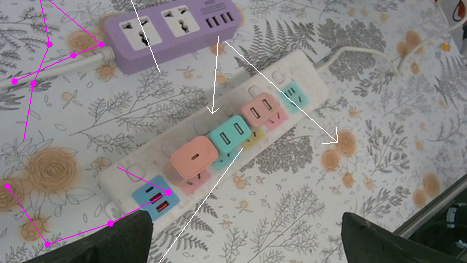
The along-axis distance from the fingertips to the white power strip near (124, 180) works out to 4.0 in.
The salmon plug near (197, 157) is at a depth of 11.0 in.
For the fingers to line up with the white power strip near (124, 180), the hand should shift 4.5 in to the left.
